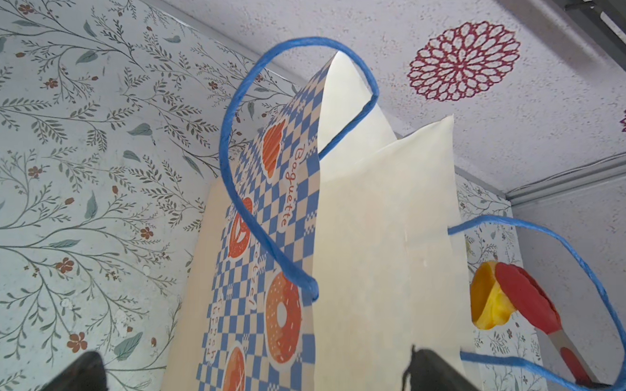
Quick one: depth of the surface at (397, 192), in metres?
0.292 metres, roughly.
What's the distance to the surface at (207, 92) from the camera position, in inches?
Somewhere near 19.0 inches.
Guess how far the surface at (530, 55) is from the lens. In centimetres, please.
Somewhere near 59.9 centimetres.
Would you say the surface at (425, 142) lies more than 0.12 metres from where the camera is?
yes
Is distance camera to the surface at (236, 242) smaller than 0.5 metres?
yes
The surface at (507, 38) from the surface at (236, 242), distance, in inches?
I'd say 22.0 inches.
